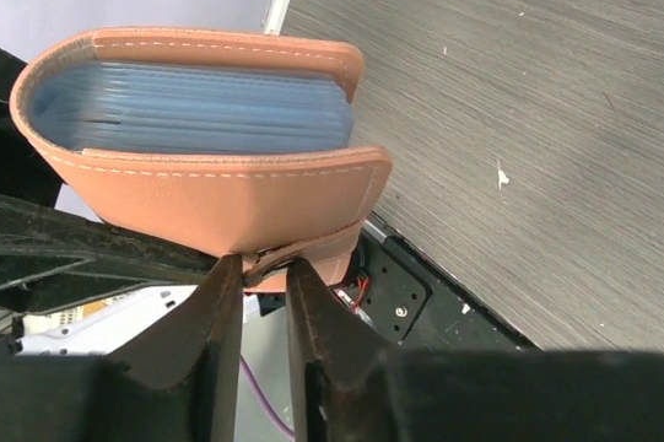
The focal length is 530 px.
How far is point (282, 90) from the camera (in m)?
0.109
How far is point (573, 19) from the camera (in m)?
0.378
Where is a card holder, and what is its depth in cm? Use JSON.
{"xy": [274, 208], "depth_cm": 11.1}
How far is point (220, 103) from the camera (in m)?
0.106
